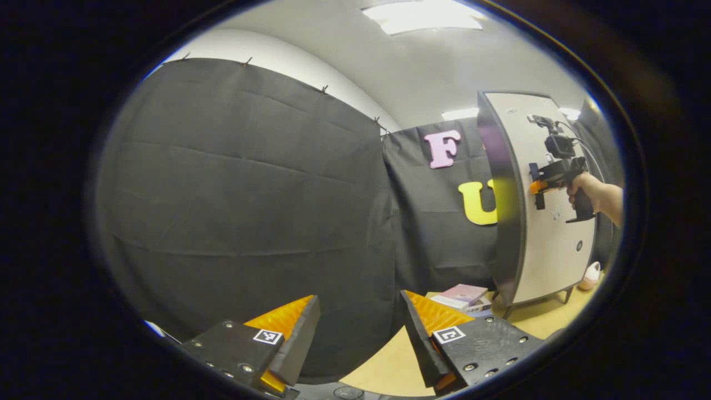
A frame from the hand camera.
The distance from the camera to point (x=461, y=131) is 113.4 centimetres.
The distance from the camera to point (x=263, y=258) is 55.2 centimetres.
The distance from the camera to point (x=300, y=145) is 78.5 centimetres.
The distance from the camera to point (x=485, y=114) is 49.5 centimetres.
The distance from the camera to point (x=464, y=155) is 109.2 centimetres.
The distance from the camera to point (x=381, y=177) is 131.7 centimetres.
